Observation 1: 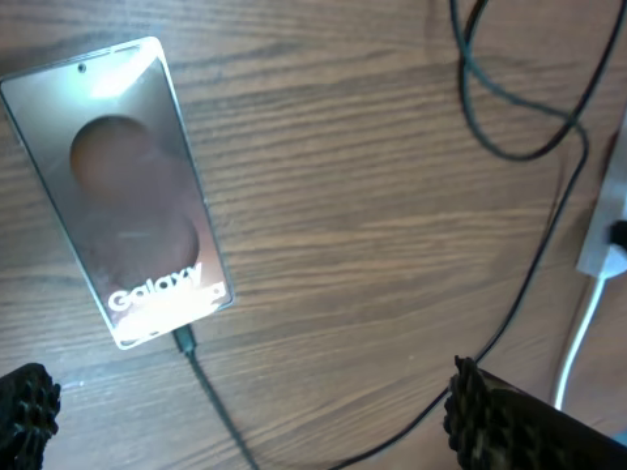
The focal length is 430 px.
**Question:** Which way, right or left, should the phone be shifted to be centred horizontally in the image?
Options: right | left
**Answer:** right

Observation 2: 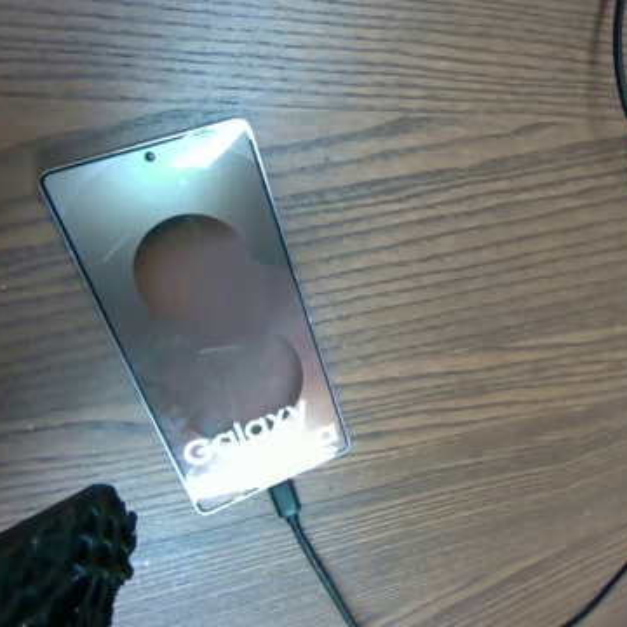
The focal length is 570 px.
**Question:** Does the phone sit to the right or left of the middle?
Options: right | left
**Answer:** left

